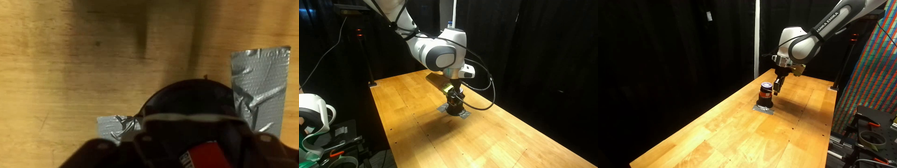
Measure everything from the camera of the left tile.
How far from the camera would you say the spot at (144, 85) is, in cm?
About 24.5 cm
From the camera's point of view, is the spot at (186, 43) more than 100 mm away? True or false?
True
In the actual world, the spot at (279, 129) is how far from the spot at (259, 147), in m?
About 0.171 m
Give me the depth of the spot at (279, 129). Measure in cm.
About 27.7 cm
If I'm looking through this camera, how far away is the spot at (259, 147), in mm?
About 123 mm
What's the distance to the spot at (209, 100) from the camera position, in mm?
About 241 mm
